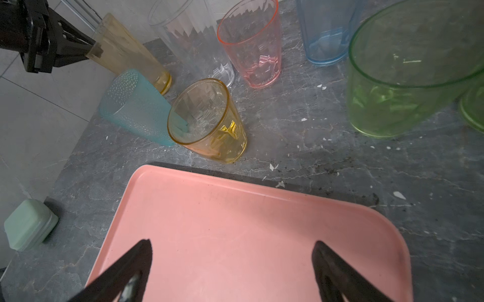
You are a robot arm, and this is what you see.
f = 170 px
Q: In this wrist-camera shot, is the tray at [234, 234] to the right or the left of the teal tumbler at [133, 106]?
A: right
Q: In the image, is the tray at [234, 234] up or down from the teal tumbler?
A: down
